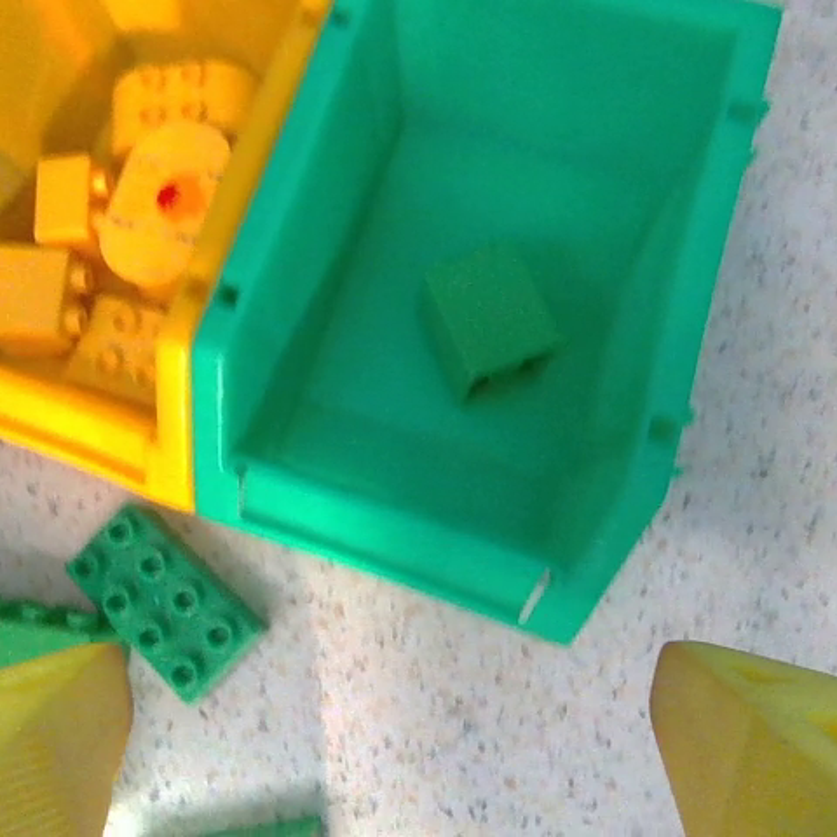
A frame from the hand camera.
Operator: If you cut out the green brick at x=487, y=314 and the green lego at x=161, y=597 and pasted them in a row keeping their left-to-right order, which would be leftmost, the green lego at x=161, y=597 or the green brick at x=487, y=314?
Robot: the green lego
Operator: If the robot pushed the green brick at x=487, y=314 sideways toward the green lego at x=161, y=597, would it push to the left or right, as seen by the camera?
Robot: left
